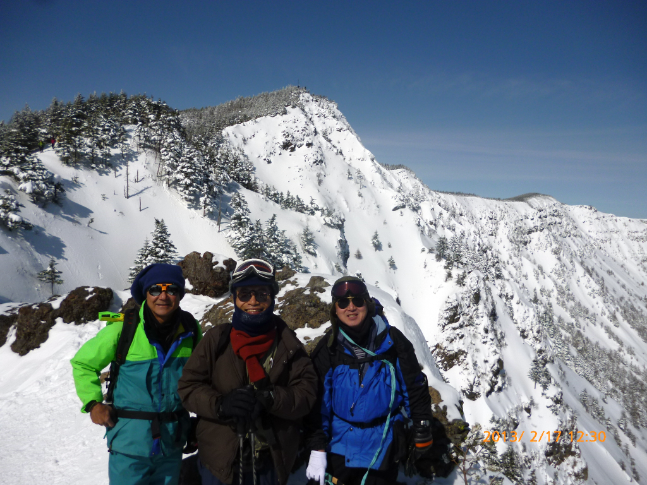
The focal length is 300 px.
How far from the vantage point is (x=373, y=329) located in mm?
3777

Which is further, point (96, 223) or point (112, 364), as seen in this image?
point (96, 223)

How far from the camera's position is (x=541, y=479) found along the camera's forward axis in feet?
105

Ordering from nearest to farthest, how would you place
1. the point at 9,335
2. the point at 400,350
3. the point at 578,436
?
the point at 400,350
the point at 9,335
the point at 578,436

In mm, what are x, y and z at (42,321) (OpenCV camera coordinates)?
(-11903, 3334, 12781)

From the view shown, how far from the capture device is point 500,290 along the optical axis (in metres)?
68.4

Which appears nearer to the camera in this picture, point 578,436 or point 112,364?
point 112,364

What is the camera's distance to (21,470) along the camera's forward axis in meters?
5.26

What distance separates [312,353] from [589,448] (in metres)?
68.1

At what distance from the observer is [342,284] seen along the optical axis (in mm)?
3885

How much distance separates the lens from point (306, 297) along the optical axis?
35.2 feet

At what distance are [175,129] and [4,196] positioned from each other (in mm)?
26336

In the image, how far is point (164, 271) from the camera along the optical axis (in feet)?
11.7

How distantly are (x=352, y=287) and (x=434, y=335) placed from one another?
4760 centimetres

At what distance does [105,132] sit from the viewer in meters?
40.8

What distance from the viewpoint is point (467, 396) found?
35.5 metres

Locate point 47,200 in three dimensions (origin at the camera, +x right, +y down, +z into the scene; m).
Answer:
(-28.02, -4.27, 30.64)

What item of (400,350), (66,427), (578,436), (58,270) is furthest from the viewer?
(578,436)

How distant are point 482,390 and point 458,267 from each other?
2641 cm

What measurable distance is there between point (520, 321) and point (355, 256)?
118 feet

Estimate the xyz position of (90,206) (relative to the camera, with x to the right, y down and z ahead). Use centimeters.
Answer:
(-2651, -405, 3425)

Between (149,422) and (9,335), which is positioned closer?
(149,422)

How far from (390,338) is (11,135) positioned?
41751 mm
